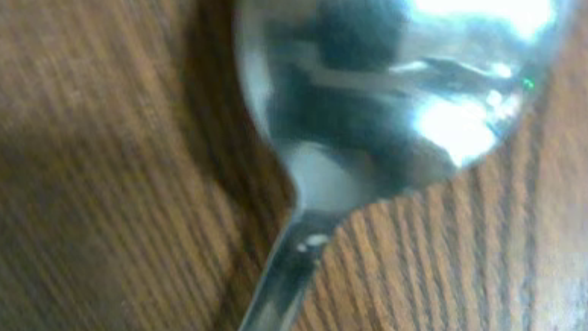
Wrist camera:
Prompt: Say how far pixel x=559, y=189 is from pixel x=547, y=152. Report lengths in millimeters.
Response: 8

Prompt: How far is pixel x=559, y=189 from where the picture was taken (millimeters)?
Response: 89

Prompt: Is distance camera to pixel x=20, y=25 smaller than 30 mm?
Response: nope

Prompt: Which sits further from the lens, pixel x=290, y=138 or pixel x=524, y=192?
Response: pixel x=524, y=192

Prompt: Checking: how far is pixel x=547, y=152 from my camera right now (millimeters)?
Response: 86

